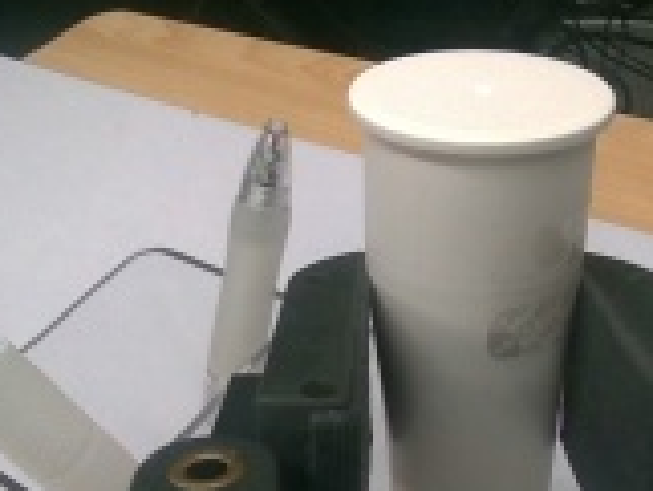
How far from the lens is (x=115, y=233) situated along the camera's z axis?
392 mm

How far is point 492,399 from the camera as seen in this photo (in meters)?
0.092

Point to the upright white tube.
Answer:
[472,314]

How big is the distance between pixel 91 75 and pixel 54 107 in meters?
0.067

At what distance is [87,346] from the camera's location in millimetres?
196

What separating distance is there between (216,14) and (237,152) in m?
1.096

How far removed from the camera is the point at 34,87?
517 mm

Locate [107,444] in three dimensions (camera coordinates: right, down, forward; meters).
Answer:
(-0.035, 0.032, 0.144)

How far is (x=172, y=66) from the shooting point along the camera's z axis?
0.547m

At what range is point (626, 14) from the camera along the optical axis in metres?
1.858

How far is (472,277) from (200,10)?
4.738ft

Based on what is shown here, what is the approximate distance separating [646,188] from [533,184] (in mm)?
311

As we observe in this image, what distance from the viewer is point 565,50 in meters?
1.783

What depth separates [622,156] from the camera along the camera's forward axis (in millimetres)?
391

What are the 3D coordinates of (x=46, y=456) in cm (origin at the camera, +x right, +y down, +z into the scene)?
(-4.3, 3.3, 13.8)
